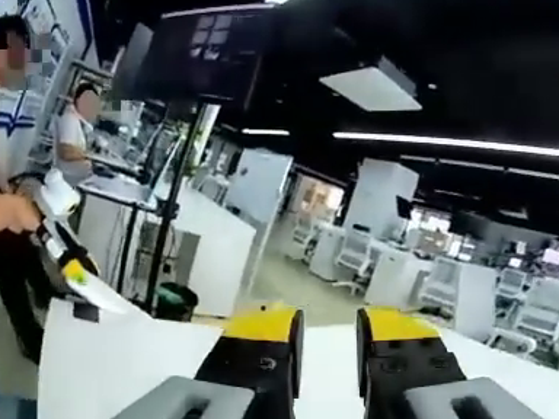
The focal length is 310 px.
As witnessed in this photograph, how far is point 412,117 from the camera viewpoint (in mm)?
4074

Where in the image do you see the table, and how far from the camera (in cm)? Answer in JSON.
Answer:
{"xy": [134, 362], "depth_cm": 38.9}

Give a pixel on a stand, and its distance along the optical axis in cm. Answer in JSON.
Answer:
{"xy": [171, 198], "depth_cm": 106.8}

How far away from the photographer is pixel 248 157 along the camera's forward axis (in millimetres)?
3077

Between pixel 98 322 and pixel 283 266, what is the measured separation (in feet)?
13.621

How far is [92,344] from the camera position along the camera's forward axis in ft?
1.242

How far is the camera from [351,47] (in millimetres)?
2965

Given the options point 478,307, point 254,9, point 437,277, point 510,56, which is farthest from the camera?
point 437,277

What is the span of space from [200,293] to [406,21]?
9.179 ft

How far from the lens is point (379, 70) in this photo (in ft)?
8.884

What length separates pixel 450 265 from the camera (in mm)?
3009

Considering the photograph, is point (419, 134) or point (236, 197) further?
point (419, 134)

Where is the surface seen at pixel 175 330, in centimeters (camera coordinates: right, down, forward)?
(-20.5, 23.5, 53.6)

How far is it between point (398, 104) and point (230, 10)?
2.954 m

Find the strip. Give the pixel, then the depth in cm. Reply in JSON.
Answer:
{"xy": [105, 294], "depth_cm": 50.8}

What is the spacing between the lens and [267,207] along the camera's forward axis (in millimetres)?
2517

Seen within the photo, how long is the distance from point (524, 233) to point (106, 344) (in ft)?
19.527

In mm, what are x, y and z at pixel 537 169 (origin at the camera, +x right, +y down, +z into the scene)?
(4177, -525, 3671)

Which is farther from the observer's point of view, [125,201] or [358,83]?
[358,83]

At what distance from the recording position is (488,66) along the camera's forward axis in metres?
2.194
